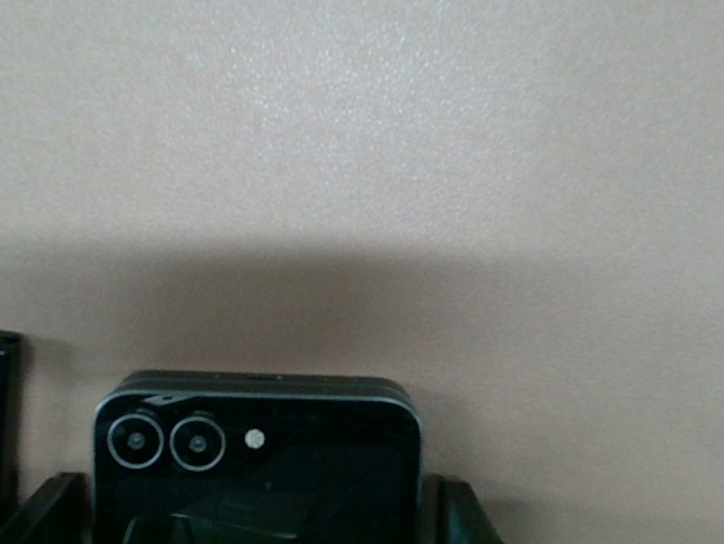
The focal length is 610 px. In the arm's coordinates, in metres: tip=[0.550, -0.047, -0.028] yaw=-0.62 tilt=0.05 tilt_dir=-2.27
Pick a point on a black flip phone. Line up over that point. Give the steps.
Black flip phone: at (256, 497)
Where the gripper would land: (260, 495)
Offset right in the image ≈ 0.002 m
Offset up in the image ≈ 0.018 m
Image right, in the arm's axes = (cos(yaw), sin(yaw)) = (cos(-0.62), sin(-0.62)) = (0.814, -0.581)
Image up, in the arm's axes = (-sin(yaw), cos(yaw)) = (0.581, 0.814)
Move = offset right × image right + offset up × image up = 0.002 × (0.814, -0.581) + 0.018 × (0.581, 0.814) = (0.012, 0.013) m
Goal = tip + move = (0.550, -0.047) + (0.012, 0.013) = (0.562, -0.034) m
Length of the move = √(0.012² + 0.013²) = 0.018 m
Lined up before the move (within 0.02 m)? 0.018 < 0.02, so yes
